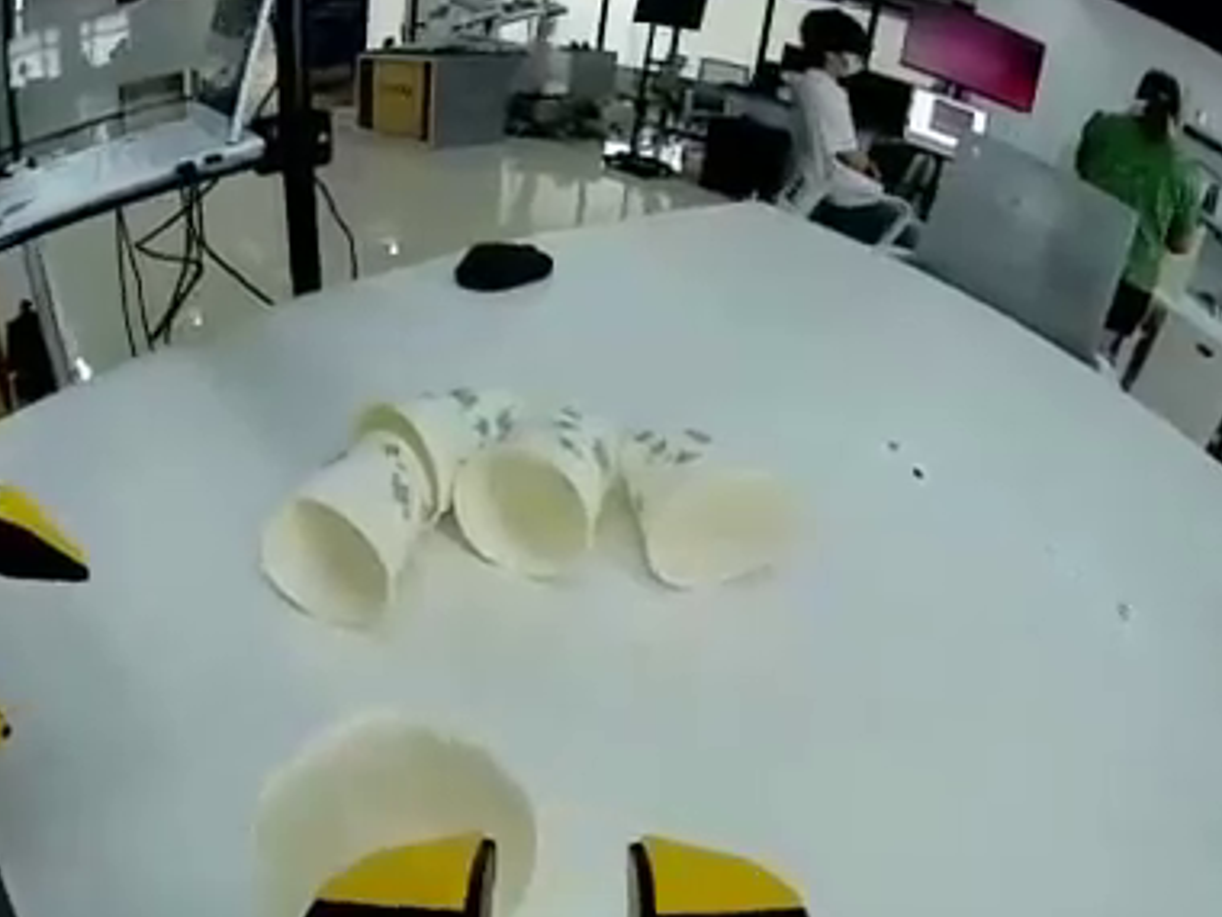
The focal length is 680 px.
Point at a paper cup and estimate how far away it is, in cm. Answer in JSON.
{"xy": [336, 548], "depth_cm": 29.3}
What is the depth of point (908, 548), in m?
0.40
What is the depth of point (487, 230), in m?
2.82
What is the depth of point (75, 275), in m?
2.42
